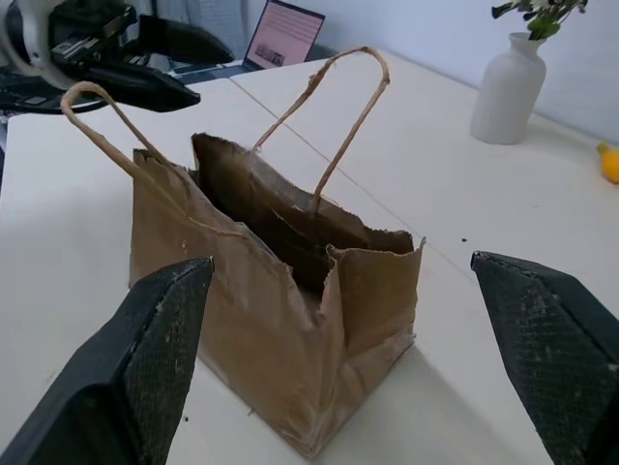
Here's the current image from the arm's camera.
How far off is the surface at (220, 165) from whoever took this picture? Answer in a sentence.
=> The distance between the lens and the surface at (220, 165) is 26.3 cm.
Between the surface at (143, 412) and the surface at (186, 177), what's closest to the camera? Answer in a sentence.
=> Looking at the surface at (143, 412) and the surface at (186, 177), what sits nearer the lens is the surface at (143, 412).
Tell me the distance between the camera and the surface at (63, 71). Answer in a sentence.
=> Judging by eye, the surface at (63, 71) is 24.6 cm from the camera.
